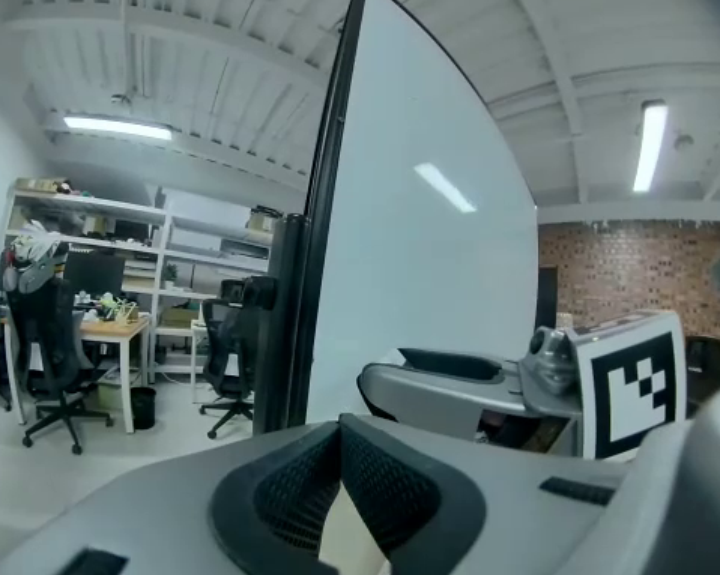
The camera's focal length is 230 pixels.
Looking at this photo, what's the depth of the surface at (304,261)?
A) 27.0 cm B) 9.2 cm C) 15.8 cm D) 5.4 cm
C) 15.8 cm

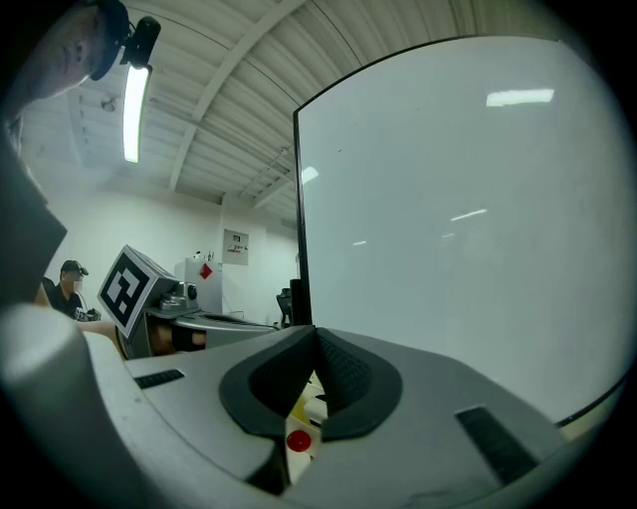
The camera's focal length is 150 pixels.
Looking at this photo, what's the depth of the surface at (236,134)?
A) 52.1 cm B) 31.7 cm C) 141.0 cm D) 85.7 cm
C) 141.0 cm

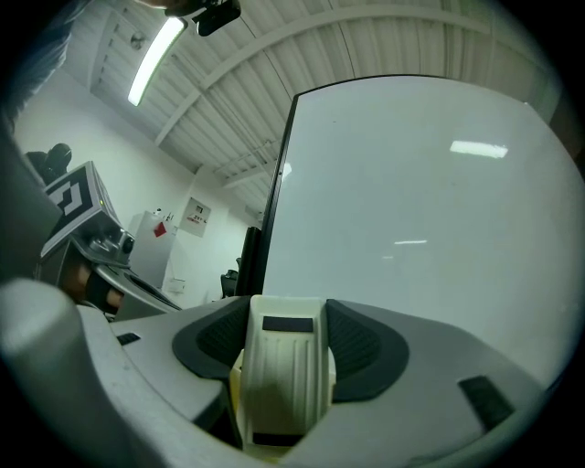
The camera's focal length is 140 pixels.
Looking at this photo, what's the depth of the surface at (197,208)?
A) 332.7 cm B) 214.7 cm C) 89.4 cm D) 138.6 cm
B) 214.7 cm

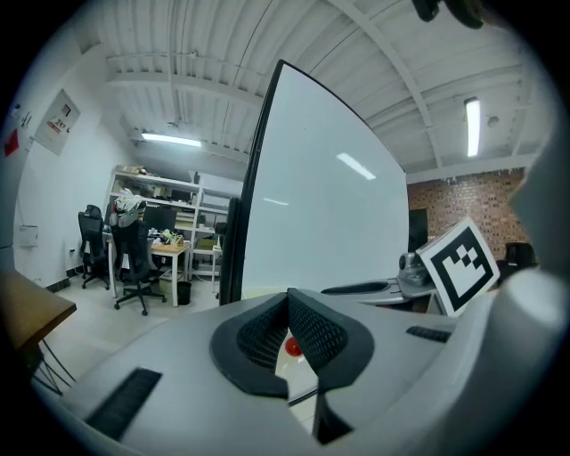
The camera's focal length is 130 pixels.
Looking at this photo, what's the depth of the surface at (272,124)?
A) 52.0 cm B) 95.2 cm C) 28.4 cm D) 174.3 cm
C) 28.4 cm

